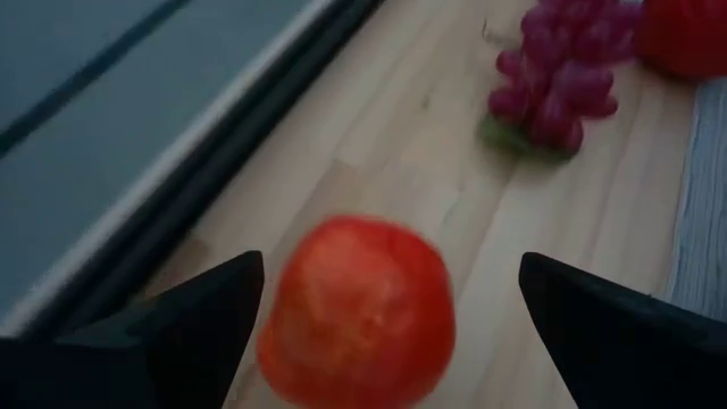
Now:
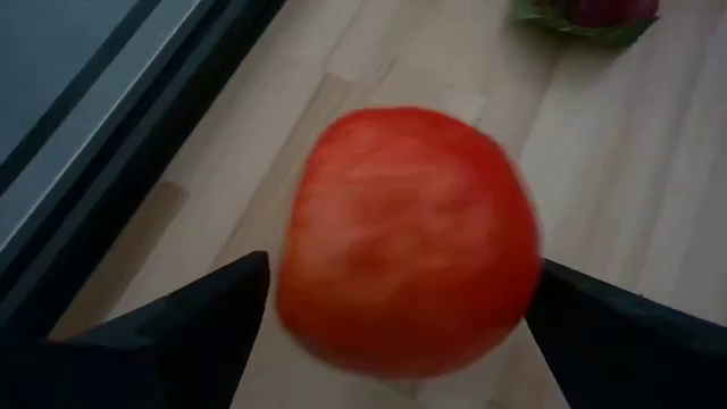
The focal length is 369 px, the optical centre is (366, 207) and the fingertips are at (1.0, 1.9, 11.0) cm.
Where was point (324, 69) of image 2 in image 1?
[333, 156]
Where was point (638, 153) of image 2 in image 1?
[571, 244]
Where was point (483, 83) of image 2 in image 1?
[457, 180]
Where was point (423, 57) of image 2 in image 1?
[412, 155]
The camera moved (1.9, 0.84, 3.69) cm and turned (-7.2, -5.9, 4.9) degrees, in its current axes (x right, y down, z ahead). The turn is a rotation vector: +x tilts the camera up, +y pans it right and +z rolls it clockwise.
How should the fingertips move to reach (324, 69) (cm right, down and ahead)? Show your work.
In image 1: (333, 156)
Lens distortion: small
With the camera's turn undone = (333, 156) rotated by (7.2, 5.9, -4.9) degrees = (364, 109)
Shift in x = 364 - 324 = 40 px
Pixels from centre = 364 - 366 = -2 px
Depth = (focal length * move right - pixels from centre * move ahead) / shift = (369 * 1.9 - (-2) * 3.69) / 40 = (701.1 - (-7.38)) / 40 = 708.48 / 40 = 17.7 cm
Right of the camera = (x - centre x) * depth / focal length = (324 - 366) * 17.7 / 369 = -2.0 cm
Down from the camera = (y - centre y) * depth / focal length = (69 - 207) * 17.7 / 369 = -6.6 cm
Offset = (right, down, depth) - fingertips = (-2.0, -6.6, 17.7) - (1.0, 1.9, 11.0) = (-3.0, -8.5, 6.7) cm
Between the fingers? no
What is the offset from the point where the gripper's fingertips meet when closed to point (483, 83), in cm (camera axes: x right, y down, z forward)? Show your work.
In image 1: (457, 180)
Lens distortion: small
With the camera's turn undone = (457, 180) rotated by (7.2, 5.9, -4.9) degrees = (496, 121)
Shift in y = 121 - 83 = 38 px
Pixels from centre = 121 - 207 = -86 px
Depth = (focal length * move down - pixels from centre * move ahead) / shift = (369 * 0.84 - (-86) * 3.69) / 38 = (309.96 - (-317.34)) / 38 = 627.3 / 38 = 16.5 cm
Right of the camera = (x - centre x) * depth / focal length = (483 - 366) * 16.5 / 369 = 5.2 cm
Down from the camera = (y - centre y) * depth / focal length = (83 - 207) * 16.5 / 369 = -5.5 cm
Offset = (right, down, depth) - fingertips = (5.2, -5.5, 16.5) - (1.0, 1.9, 11.0) = (4.2, -7.4, 5.5) cm
Between the fingers? no
